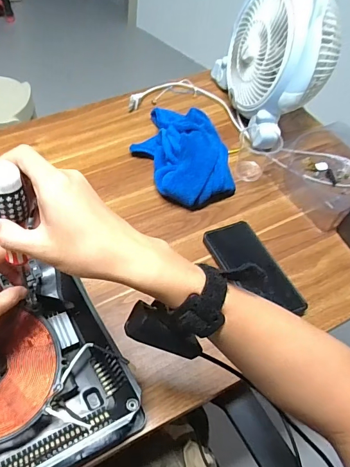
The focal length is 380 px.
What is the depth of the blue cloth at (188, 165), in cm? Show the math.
Endpoints: (153, 108), (218, 200)
True size ≈ 19.7 cm
Size in pixels = √((218 − 153)² + (200 − 108)²) = 113 px
Distance from the camera = focal length × true size ÷ size in pixels = 380 × 19.7 ÷ 113 = 66.2 cm
